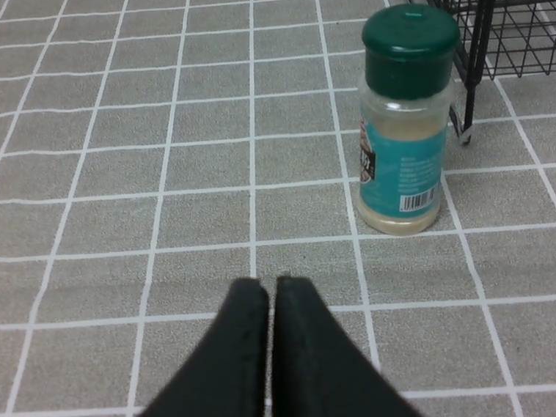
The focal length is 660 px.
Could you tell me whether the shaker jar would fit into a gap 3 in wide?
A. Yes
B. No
A
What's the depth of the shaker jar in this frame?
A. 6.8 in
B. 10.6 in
B
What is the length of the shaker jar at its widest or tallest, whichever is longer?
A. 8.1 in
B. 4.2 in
B
